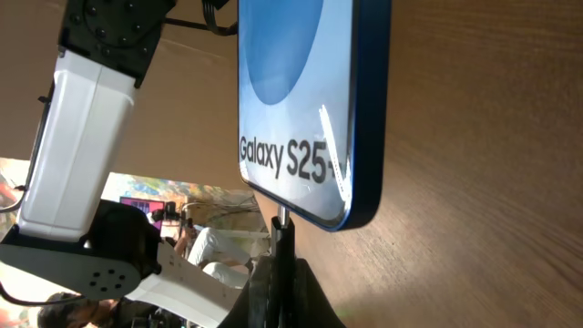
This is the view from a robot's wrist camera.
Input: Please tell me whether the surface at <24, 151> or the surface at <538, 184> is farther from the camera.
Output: The surface at <24, 151>
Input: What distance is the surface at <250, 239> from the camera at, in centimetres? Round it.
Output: 237 cm
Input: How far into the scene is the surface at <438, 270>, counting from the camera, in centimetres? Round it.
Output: 34 cm
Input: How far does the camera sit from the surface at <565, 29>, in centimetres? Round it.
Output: 26 cm
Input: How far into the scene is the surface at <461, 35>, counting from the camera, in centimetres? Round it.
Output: 36 cm
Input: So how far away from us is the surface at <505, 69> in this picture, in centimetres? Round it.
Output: 30 cm
